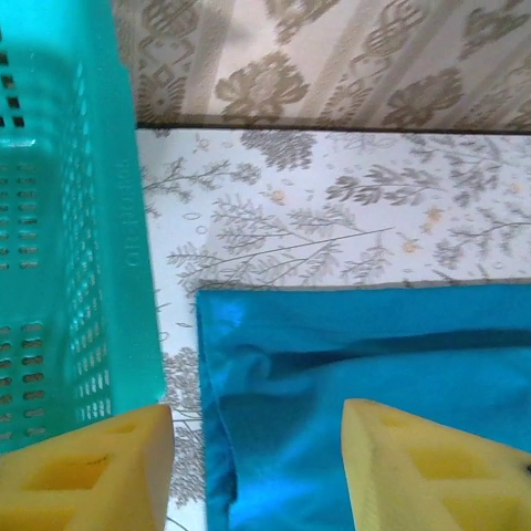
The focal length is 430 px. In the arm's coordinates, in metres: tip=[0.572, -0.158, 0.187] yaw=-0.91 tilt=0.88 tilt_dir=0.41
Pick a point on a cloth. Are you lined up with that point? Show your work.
Cloth: at (496, 362)
Spot straight below the gripper: (176, 437)
Gap right in the picture ≈ 0.215 m
Gap up in the picture ≈ 0.045 m
Picture right, in the arm's axes = (cos(yaw), sin(yaw)) = (cos(-0.91), sin(-0.91)) = (0.614, -0.790)
Picture up, in the arm's axes = (-sin(yaw), cos(yaw)) = (0.790, 0.614)
Move = gap right × picture right + gap up × picture up = 0.215 × (0.614, -0.790) + 0.045 × (0.790, 0.614) = (0.168, -0.142) m
New position = tip + move = (0.572, -0.158) + (0.168, -0.142) = (0.740, -0.300) m
Length of the move = √(0.168² + (-0.142)²) = 0.220 m
Lined up (within 0.02 m)? 0.220 ≥ 0.02, so no
